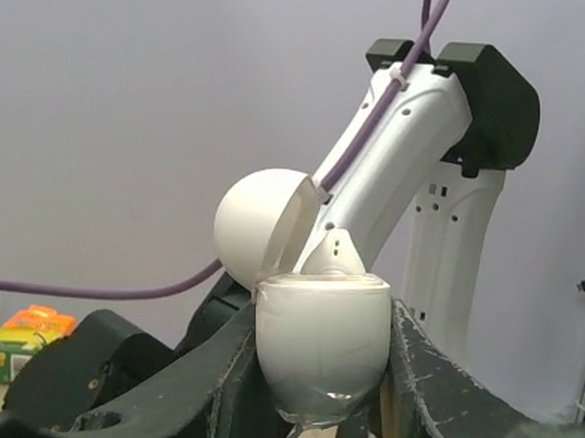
distance camera pixel [5, 99]
Give it in mm.
872 millimeters
How far is pixel [87, 437] from me, looking through this camera in mm?
66 millimeters
is pixel [84, 56] closer than 2000 millimeters to the camera
True or false?
true
Is the camera more than 970 millimeters away from pixel [554, 27]? True or false?
false
